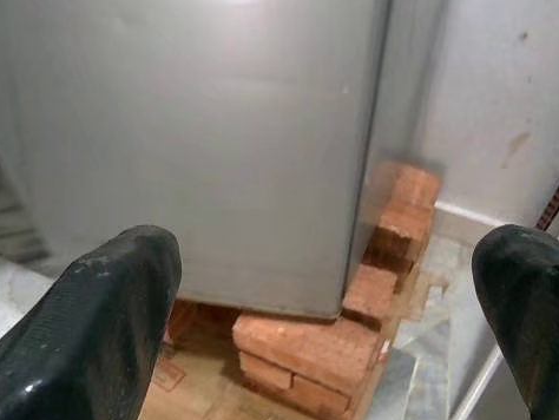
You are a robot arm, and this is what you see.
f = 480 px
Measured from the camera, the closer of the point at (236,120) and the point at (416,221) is the point at (236,120).
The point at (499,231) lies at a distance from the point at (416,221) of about 79.8 cm.
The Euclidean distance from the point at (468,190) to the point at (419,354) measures 37.8 cm.
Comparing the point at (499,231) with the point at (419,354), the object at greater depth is the point at (419,354).
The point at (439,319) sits 94.1 cm from the camera.
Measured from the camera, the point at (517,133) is 90.7 cm away.
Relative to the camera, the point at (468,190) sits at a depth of 103.6 cm.
